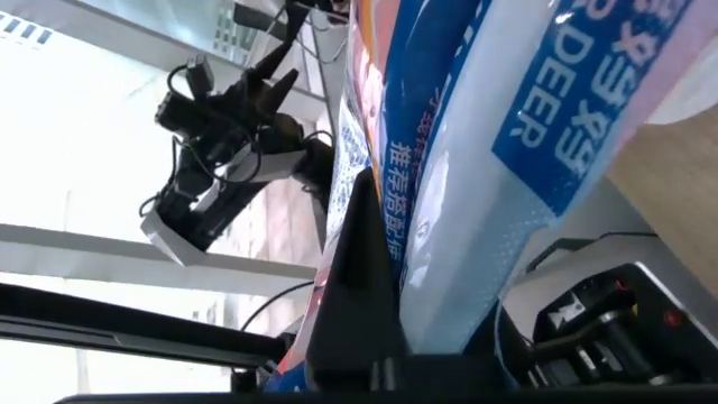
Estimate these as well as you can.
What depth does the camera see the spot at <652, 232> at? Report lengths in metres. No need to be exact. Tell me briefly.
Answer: Estimated at 0.36 metres.
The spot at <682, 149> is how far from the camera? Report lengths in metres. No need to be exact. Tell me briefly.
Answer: Looks like 0.35 metres.
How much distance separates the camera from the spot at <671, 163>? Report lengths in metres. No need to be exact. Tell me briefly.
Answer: Depth: 0.36 metres.
